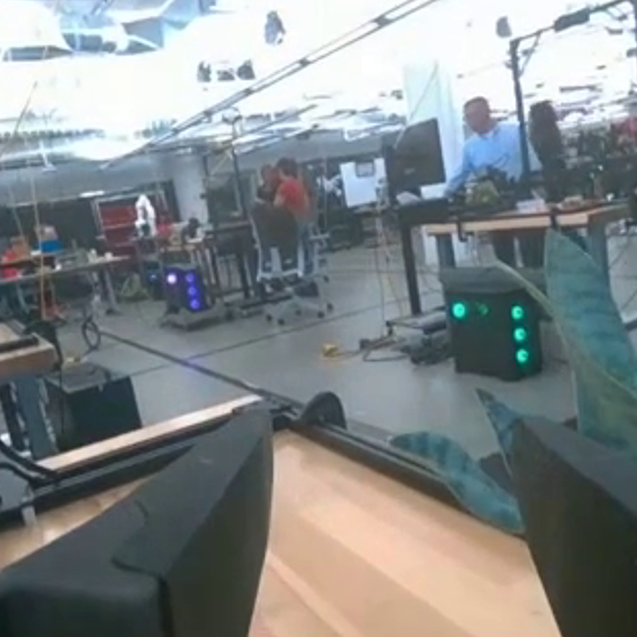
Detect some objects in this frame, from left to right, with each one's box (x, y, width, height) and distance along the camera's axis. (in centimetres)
- black computer tower: [45, 362, 97, 90], 260.9 cm
- black computer tower: [162, 263, 52, 49], 535.1 cm
- office chair: [253, 205, 80, 120], 538.4 cm
- black computer monitor: [384, 119, 64, 78], 451.9 cm
- black computer tower: [442, 267, 100, 113], 369.3 cm

